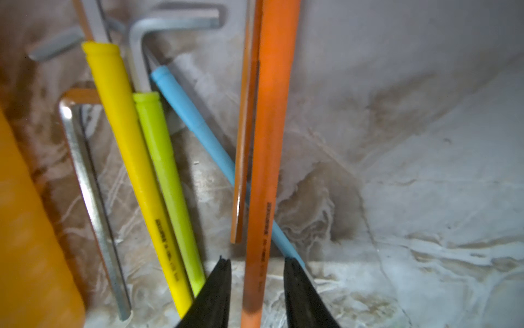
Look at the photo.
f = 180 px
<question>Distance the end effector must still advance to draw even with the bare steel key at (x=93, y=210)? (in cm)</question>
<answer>Something like 0.6 centimeters.</answer>
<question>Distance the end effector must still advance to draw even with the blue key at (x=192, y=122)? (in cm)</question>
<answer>Something like 0.8 centimeters.</answer>
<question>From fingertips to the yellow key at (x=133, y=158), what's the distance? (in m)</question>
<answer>Around 0.075 meters, I'd say.</answer>
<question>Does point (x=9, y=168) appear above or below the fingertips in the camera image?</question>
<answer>Point (x=9, y=168) appears above the fingertips in the camera image.</answer>
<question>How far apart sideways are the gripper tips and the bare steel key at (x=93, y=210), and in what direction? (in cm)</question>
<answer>Roughly 7.9 centimeters to the left for the bare steel key at (x=93, y=210).</answer>
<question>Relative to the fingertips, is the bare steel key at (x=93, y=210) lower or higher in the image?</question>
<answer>The bare steel key at (x=93, y=210) is higher in the image.</answer>
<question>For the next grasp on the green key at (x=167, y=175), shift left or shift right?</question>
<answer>The answer is left.</answer>
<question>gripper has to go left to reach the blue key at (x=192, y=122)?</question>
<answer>Yes.</answer>
